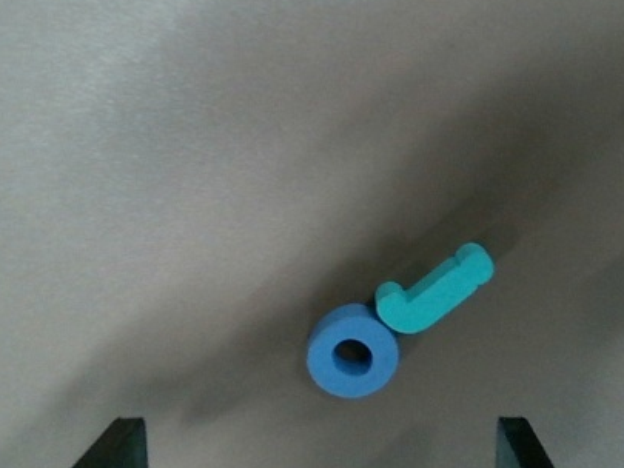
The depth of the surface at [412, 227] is 15.9 centimetres.
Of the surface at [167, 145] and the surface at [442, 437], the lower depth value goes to the surface at [167, 145].
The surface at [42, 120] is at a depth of 15.1 centimetres.
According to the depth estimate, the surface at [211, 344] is 16.9 centimetres from the camera.
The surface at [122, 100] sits 15.0 centimetres from the camera.
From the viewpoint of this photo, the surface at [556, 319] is 16.7 centimetres away.
